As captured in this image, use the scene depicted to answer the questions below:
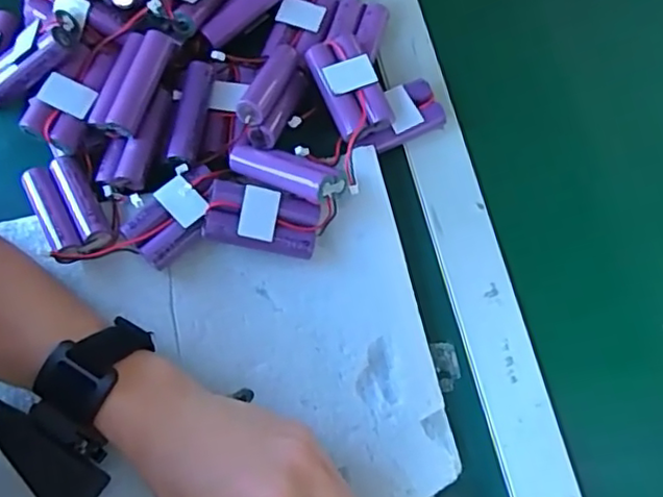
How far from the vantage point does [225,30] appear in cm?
42.3

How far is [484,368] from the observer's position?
39.4 centimetres

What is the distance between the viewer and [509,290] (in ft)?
1.33

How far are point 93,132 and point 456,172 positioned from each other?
235 millimetres

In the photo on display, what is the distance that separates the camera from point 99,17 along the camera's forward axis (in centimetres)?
40.4

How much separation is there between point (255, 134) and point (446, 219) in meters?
0.14

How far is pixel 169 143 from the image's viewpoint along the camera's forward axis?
0.39m

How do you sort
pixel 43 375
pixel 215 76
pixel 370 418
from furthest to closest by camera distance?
1. pixel 215 76
2. pixel 370 418
3. pixel 43 375

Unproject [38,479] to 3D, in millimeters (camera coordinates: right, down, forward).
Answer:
(-152, 120, 323)

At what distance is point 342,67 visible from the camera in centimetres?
40.6

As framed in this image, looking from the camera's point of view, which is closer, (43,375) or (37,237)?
(43,375)

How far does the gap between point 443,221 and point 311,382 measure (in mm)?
138

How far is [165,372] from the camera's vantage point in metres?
0.33

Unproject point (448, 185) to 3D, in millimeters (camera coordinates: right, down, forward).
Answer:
(78, -41, 427)

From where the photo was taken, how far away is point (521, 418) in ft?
1.26

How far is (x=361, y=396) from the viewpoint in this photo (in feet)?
1.22

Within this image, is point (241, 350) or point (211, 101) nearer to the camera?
point (241, 350)

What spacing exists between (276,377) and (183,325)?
6.4cm

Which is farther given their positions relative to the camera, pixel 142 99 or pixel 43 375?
pixel 142 99

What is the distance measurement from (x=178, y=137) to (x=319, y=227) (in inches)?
4.14

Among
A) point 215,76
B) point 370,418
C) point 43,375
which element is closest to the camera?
point 43,375

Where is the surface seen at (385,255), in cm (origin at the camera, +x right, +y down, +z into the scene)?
(3.3, 0.5, 39.7)

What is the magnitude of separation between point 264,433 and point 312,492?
36mm
